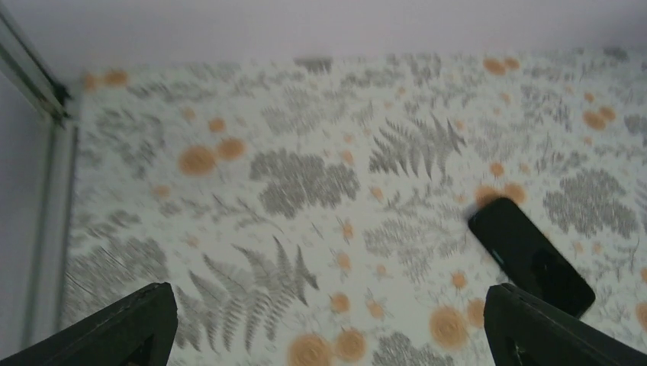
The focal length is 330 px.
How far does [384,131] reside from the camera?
1.460 feet

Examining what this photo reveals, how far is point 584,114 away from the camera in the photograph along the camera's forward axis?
0.536 m

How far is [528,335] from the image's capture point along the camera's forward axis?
2.93 inches

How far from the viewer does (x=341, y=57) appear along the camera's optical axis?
19.56 inches

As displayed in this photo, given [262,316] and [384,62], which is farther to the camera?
[384,62]

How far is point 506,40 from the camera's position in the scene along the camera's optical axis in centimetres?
55.5

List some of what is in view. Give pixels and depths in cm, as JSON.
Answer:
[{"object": "black slab", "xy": [530, 255], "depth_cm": 38.4}, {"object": "metal frame post", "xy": [34, 76], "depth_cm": 37.5}]

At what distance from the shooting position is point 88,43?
38.2cm

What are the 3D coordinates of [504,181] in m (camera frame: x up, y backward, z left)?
(0.000, -0.441, -0.241)

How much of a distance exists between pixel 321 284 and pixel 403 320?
0.091m

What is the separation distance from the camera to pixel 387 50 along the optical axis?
1.667ft

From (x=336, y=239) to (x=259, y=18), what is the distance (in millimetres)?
287

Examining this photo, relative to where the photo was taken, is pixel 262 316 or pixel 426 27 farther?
pixel 426 27

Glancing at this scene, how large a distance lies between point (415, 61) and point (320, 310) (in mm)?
403

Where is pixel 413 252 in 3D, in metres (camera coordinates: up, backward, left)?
(-0.079, -0.371, -0.099)

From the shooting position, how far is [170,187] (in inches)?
14.05

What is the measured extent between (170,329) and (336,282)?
26.1 centimetres

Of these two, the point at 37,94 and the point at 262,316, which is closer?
the point at 262,316
